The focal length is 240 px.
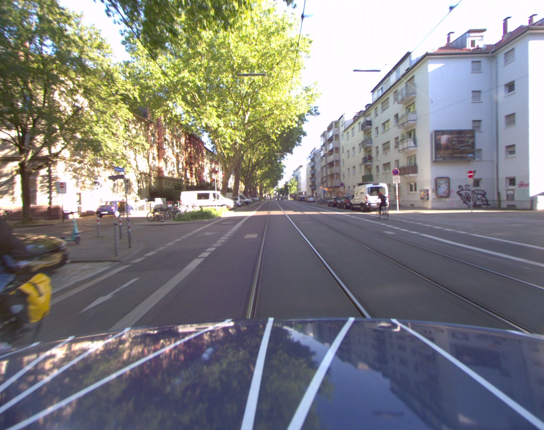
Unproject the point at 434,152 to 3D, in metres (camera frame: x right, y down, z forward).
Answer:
(14.83, -5.74, 21.38)

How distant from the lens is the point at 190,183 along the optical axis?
49983mm

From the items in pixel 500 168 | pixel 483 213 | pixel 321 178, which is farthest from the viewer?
pixel 321 178

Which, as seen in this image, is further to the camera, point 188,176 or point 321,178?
point 321,178

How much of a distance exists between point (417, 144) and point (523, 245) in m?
19.0

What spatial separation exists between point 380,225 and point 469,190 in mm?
16170

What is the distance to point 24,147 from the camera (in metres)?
15.8

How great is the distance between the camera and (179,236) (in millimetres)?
11336

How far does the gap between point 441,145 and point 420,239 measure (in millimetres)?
17459

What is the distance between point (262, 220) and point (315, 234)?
21.3 feet

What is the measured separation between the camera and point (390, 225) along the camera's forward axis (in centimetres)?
1280

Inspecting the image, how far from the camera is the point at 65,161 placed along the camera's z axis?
19712 millimetres

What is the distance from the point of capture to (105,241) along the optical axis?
10385 mm

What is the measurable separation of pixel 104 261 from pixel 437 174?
25630 mm

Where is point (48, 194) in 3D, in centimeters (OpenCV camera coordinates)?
(-1804, -169, 1918)

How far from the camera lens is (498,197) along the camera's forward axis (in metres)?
21.8

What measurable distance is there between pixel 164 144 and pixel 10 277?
38844 millimetres

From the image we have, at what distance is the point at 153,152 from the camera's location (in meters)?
33.9

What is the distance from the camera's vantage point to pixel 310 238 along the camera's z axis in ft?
29.8

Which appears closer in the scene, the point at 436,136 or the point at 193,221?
the point at 193,221

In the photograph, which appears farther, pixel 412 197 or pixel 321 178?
pixel 321 178

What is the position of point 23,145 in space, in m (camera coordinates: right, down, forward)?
(-16.70, -4.73, 15.74)

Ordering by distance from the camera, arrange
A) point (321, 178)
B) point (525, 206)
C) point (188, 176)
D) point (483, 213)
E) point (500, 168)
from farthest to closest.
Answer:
point (321, 178) → point (188, 176) → point (500, 168) → point (525, 206) → point (483, 213)
